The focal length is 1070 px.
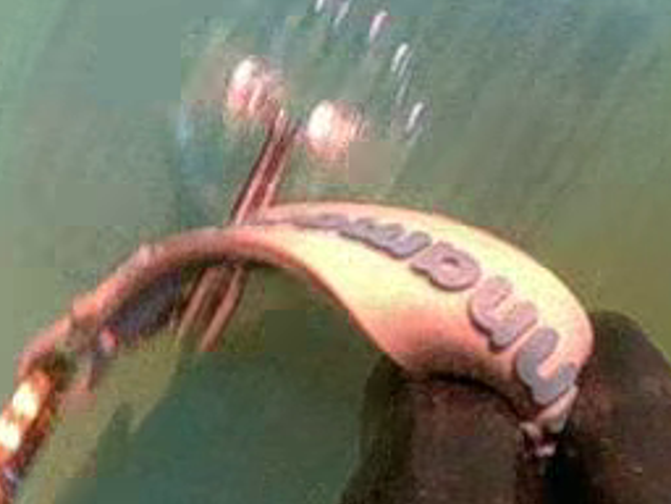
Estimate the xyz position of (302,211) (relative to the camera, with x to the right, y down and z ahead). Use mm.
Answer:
(-3, -4, 100)

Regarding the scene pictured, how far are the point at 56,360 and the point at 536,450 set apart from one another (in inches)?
2.22

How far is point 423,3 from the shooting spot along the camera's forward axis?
106 mm

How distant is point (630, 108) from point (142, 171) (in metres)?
0.052

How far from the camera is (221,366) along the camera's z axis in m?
0.113

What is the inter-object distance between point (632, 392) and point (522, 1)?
0.043 metres

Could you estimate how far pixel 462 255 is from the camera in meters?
0.088

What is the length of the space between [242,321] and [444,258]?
3.1 centimetres

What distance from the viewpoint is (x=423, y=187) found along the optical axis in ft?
0.354

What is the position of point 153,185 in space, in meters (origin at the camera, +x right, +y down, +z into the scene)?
(-0.019, -0.007, 0.118)

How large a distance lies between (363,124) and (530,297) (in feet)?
0.104

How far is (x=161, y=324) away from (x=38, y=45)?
35 millimetres

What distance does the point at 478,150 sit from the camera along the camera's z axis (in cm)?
10.6

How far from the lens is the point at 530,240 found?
106mm

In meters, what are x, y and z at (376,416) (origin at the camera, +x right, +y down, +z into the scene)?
(0.003, 0.013, 0.084)

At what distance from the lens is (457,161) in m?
0.107

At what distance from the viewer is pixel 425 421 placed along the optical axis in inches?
2.94

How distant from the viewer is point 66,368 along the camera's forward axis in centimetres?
11.4
